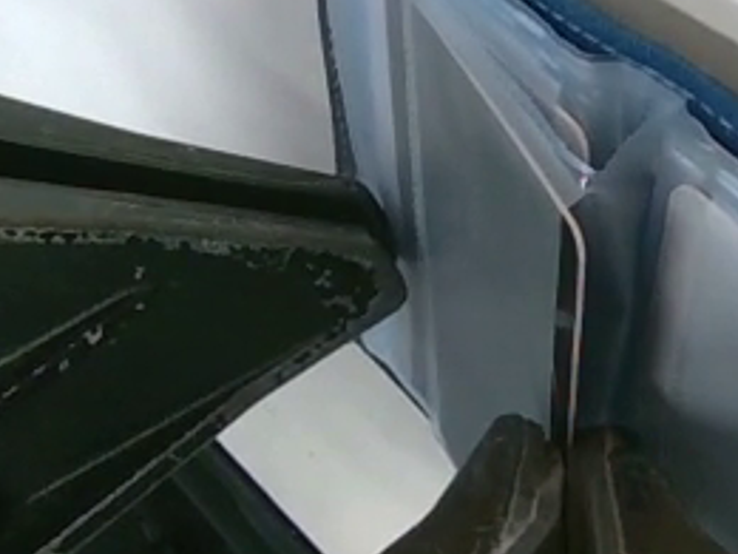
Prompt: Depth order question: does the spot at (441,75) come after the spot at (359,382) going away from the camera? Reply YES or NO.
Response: NO.

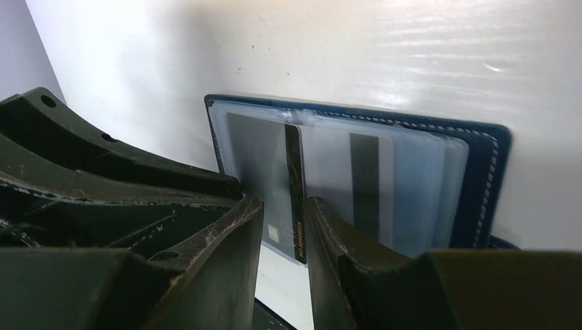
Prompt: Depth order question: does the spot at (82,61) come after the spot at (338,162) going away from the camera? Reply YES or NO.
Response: YES.

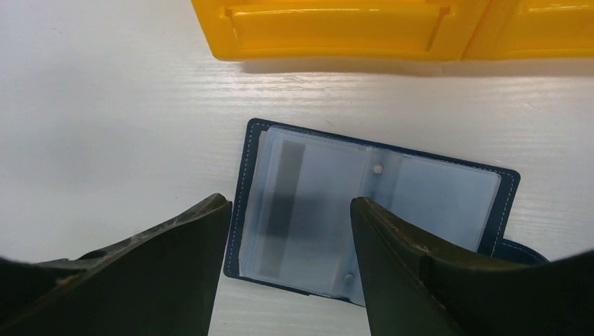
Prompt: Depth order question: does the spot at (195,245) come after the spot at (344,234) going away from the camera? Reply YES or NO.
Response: NO.

